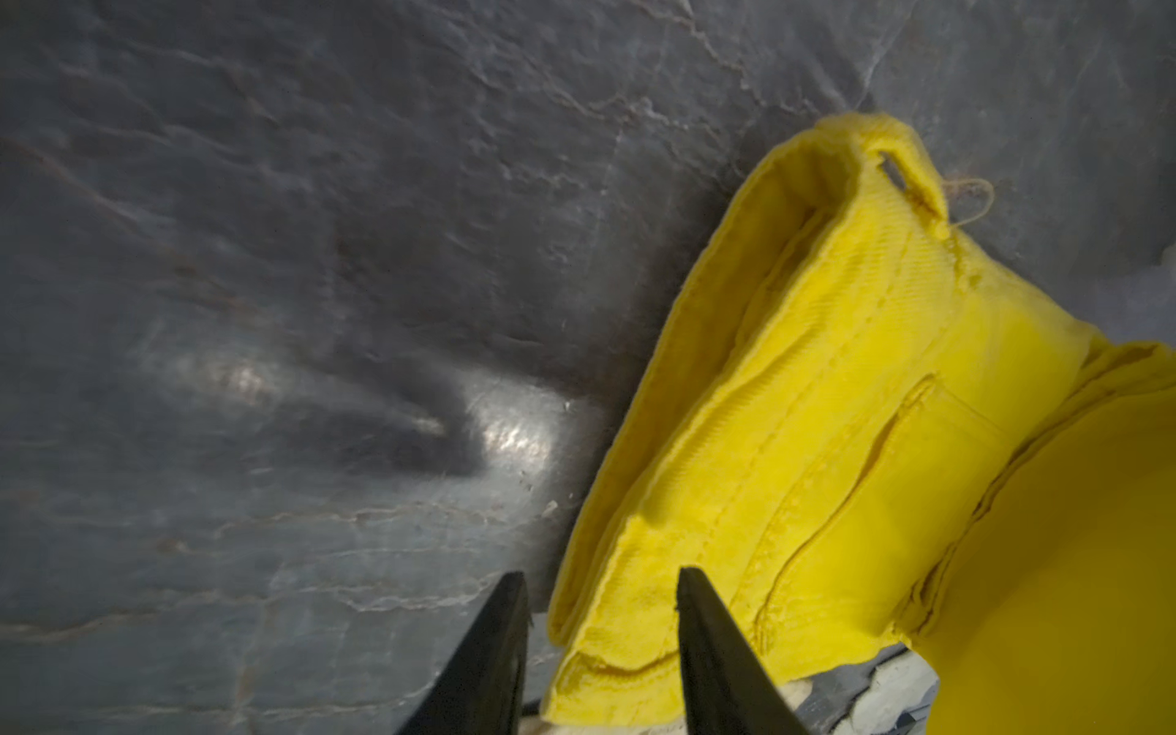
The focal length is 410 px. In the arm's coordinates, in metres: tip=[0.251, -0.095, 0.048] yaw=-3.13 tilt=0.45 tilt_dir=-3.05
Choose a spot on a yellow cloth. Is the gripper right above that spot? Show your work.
Yellow cloth: pixel (859, 365)
Where the gripper would land: (540, 496)
Offset right in the image ≈ 0.076 m
Offset up in the image ≈ 0.039 m
Image right, in the arm's axes = (cos(yaw), sin(yaw)) = (cos(-3.13), sin(-3.13)) = (-1.000, -0.012)
Image up, in the arm's axes = (-sin(yaw), cos(yaw)) = (0.012, -1.000)
Move = offset right × image right + offset up × image up = 0.076 × (-1.000, -0.012) + 0.039 × (0.012, -1.000) = (-0.076, -0.040) m
Goal = tip + move = (0.251, -0.095) + (-0.076, -0.040) = (0.175, -0.135) m
Distance to move = √((-0.076)² + (-0.040)²) = 0.086 m
Lined up (within 0.02 m)? 0.086 ≥ 0.02, so no
